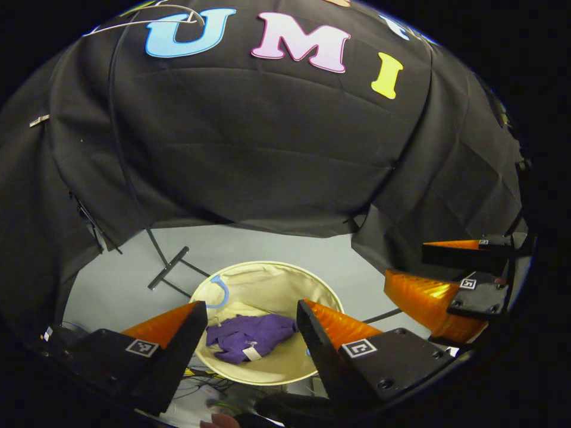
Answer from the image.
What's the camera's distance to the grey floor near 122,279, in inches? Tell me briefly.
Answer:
From the lens, the grey floor near 122,279 is about 25.7in away.
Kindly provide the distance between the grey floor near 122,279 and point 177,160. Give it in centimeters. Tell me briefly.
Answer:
The Euclidean distance from the grey floor near 122,279 to point 177,160 measures 75.9cm.
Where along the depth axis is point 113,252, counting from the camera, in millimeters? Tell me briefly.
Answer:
Point 113,252 sits 732mm from the camera.
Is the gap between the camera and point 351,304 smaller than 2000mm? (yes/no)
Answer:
Yes
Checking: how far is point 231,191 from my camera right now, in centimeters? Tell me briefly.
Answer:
The camera sees point 231,191 at a depth of 78.7cm.
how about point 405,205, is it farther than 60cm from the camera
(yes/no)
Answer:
Yes
